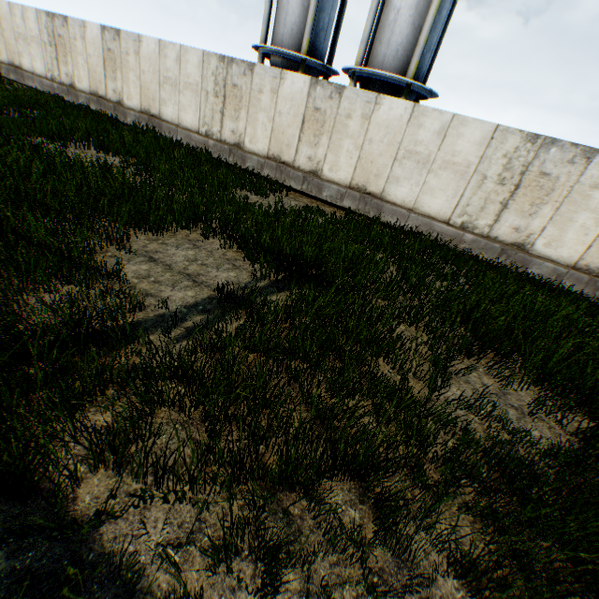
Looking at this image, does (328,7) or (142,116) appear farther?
(328,7)

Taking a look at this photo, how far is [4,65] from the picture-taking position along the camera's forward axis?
58.2ft

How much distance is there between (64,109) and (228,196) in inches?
432

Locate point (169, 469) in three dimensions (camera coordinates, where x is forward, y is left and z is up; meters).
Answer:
(2.34, 1.01, -1.33)

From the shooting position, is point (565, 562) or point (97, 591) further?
point (565, 562)

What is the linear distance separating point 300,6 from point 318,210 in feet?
41.2

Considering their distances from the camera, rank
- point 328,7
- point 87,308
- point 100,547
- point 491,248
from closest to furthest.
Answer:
point 100,547 < point 87,308 < point 491,248 < point 328,7

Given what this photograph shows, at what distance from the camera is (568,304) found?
303 inches

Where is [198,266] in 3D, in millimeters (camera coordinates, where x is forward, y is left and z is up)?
(5344, 1795, 593)

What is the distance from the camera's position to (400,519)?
235cm

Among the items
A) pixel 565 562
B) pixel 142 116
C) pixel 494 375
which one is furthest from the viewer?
pixel 142 116

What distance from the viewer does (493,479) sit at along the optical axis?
286 centimetres

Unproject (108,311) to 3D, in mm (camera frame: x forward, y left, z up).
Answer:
(3836, 2451, -150)

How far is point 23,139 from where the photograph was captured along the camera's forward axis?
7.74m

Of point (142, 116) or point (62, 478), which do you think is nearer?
point (62, 478)

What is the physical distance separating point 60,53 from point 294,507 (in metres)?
22.8

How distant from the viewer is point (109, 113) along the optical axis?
49.8 feet

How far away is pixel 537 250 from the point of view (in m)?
9.09

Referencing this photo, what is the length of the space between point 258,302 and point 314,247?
7.12 feet

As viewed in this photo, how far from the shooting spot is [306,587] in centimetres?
207

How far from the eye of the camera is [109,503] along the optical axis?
2.19 m

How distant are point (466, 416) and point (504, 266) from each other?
6898mm

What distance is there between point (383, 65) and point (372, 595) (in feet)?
60.1
